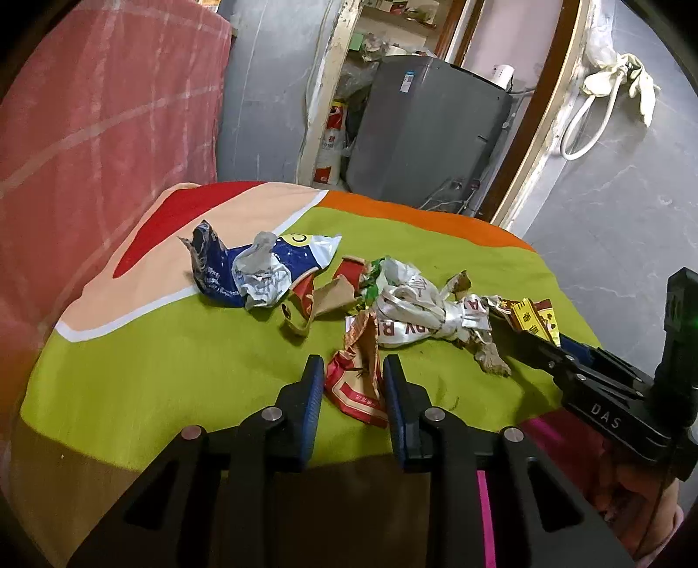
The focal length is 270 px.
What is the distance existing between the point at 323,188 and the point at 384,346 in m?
1.460

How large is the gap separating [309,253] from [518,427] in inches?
7.39

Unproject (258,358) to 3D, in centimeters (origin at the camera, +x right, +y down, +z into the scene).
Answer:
(-4.6, 3.2, 12.5)

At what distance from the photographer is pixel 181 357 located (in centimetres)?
10.8

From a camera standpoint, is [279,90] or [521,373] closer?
[521,373]

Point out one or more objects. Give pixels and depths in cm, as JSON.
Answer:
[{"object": "red-and-tan torn wrapper", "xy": [356, 385], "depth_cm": 12.1}, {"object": "silver foil twist", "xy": [419, 319], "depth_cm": 15.2}, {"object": "bright green cloth", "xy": [175, 372], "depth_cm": 10.2}, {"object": "blue-white bag", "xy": [262, 271], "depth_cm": 14.5}]

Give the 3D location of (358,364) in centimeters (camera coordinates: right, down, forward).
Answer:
(0.4, 3.3, 12.5)

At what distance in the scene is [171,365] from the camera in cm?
10.3

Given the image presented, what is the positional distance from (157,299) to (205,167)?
1.303 ft

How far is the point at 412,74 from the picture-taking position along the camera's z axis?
760 mm

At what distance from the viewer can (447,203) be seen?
110.6 centimetres

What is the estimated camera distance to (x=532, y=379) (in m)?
0.162

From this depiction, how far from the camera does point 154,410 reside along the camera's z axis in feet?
0.282

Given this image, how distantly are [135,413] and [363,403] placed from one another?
108 mm

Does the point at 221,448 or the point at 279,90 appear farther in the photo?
the point at 279,90

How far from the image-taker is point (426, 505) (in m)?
0.092

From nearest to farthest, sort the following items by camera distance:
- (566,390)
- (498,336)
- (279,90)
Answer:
(566,390), (498,336), (279,90)

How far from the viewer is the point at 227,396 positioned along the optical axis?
0.105 metres
